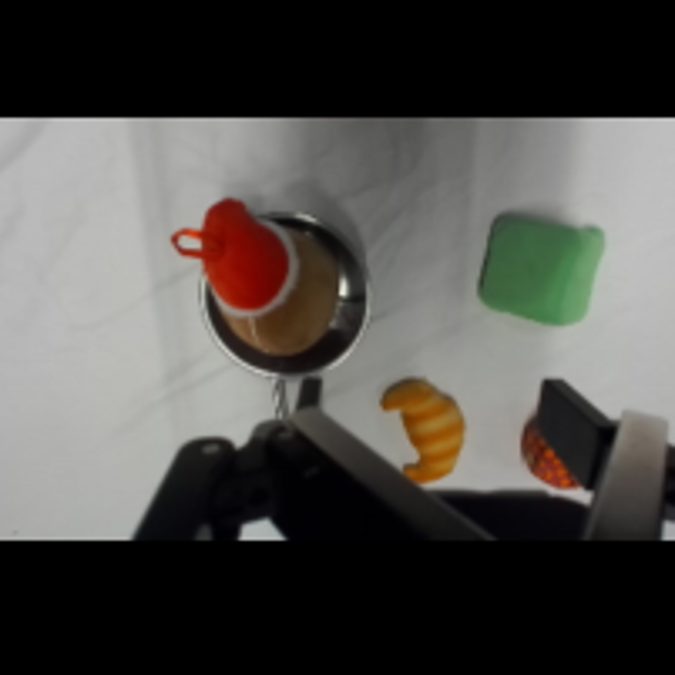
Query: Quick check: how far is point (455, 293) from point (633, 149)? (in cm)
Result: 18.6 cm
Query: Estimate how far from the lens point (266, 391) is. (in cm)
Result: 38.8 cm
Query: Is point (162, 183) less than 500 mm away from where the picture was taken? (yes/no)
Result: yes
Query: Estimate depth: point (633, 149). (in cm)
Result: 32.9 cm
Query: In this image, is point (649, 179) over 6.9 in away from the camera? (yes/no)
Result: yes
